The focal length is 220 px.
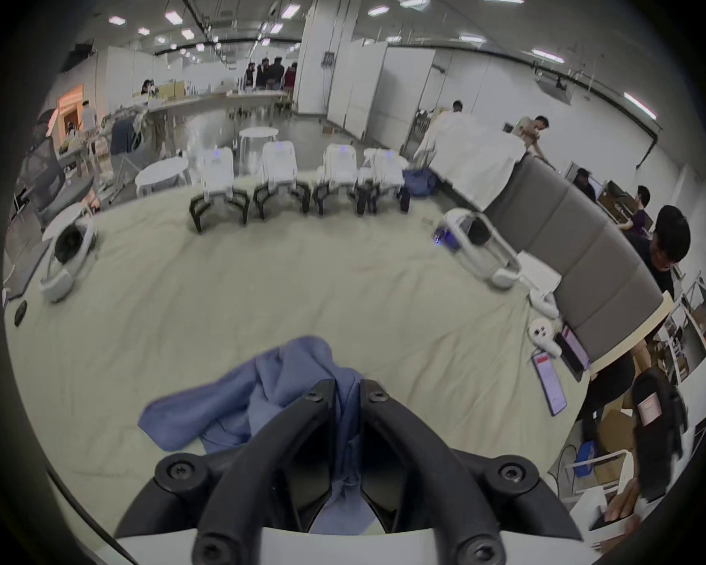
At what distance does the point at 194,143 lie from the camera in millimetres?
2443

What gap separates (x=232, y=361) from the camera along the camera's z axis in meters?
0.292

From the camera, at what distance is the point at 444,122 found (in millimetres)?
727

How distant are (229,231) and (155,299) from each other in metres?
0.247

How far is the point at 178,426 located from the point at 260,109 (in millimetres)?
6387

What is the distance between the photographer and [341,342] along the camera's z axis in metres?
0.357

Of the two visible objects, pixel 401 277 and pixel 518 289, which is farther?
pixel 518 289

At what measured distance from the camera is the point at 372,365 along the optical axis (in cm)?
33.8

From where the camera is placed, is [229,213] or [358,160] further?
[358,160]

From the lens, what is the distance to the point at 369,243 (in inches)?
21.98

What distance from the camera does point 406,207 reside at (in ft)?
2.360

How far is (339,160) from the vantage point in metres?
0.567

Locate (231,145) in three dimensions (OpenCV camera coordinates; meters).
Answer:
(-1.703, -1.940, 2.449)

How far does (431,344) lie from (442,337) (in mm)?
34

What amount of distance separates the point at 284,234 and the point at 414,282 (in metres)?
0.329

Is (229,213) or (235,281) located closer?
(235,281)

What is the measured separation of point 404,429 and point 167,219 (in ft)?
2.370

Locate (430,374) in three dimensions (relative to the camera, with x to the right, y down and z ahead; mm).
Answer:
(132, 157, 347)

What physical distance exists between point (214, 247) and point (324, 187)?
1.123 ft

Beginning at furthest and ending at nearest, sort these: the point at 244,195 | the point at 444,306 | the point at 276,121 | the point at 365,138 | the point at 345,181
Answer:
the point at 276,121 → the point at 365,138 → the point at 345,181 → the point at 244,195 → the point at 444,306

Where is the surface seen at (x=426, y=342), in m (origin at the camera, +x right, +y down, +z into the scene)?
(0.137, 0.111, 0.389)

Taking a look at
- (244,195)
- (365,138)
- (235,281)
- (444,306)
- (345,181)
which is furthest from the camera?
(365,138)

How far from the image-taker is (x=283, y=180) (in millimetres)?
516
